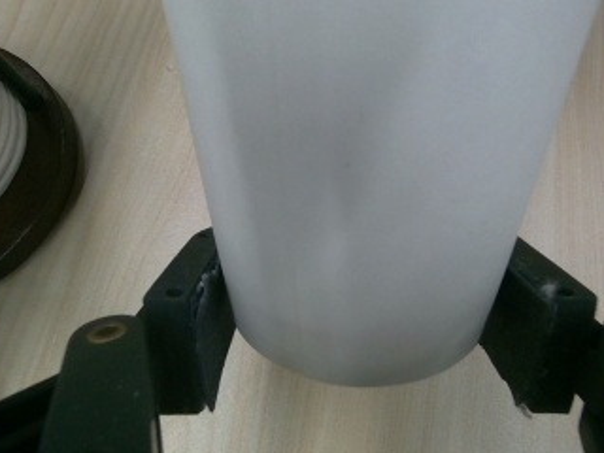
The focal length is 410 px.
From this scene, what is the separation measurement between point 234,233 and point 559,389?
0.061 metres

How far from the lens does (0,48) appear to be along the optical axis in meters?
0.167

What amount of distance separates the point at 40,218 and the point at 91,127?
0.144ft

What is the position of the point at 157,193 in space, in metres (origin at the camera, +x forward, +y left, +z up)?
(0.163, 0.057, 0.013)

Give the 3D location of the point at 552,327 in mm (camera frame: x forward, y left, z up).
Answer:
(65, -40, -16)

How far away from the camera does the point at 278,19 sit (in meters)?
0.039

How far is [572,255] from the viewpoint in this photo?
0.520ft

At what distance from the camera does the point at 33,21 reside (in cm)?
18.4

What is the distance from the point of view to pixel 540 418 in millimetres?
142

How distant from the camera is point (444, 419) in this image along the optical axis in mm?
141

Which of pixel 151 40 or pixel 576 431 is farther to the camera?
pixel 151 40

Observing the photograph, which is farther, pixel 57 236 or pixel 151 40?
pixel 151 40

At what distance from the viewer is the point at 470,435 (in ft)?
0.459

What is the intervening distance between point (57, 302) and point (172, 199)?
56 mm

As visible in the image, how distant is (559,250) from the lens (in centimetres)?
15.9

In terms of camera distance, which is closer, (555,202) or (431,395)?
(431,395)

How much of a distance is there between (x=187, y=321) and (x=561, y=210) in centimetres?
15.9
